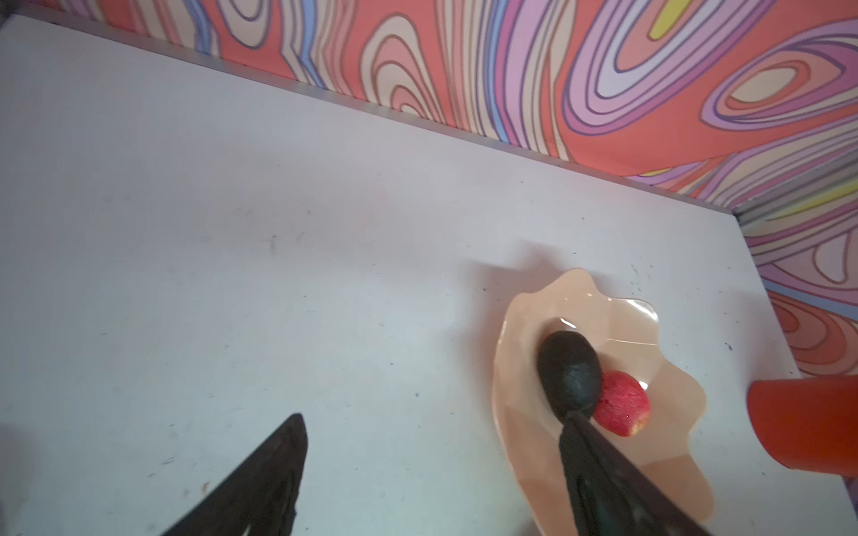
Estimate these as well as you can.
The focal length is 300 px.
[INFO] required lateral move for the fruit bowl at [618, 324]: Right
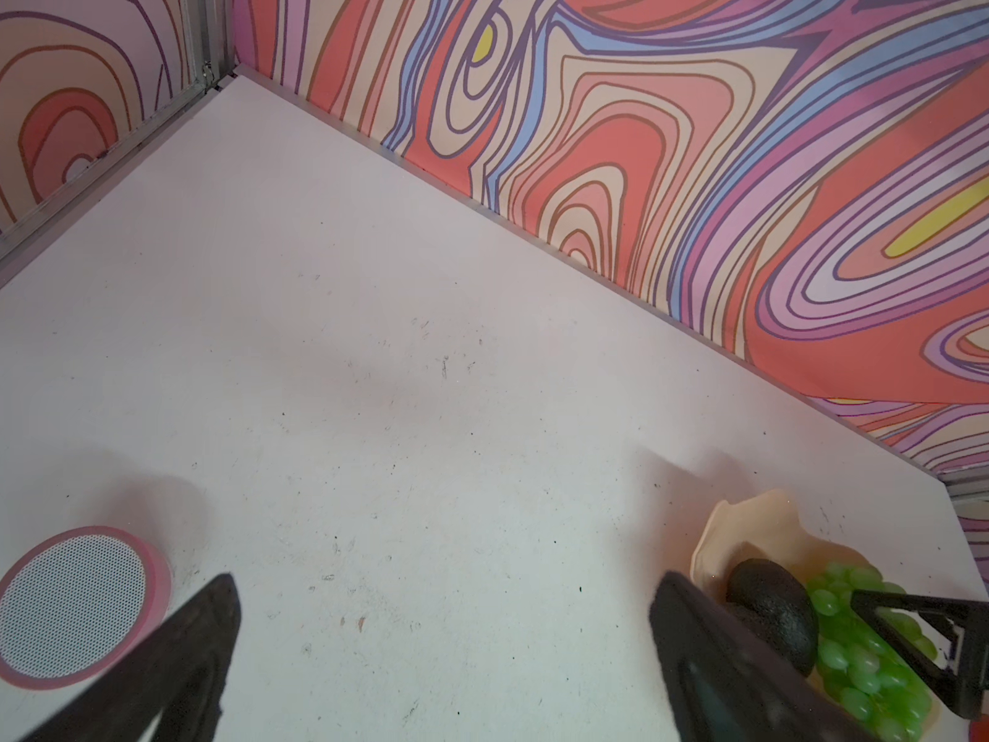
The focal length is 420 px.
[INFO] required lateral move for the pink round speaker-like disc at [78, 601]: Left
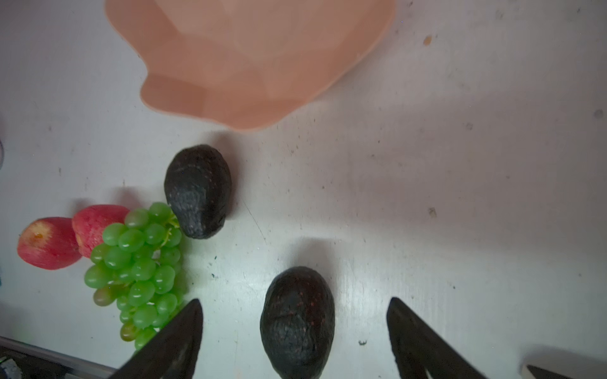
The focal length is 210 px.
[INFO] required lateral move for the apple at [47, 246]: Left
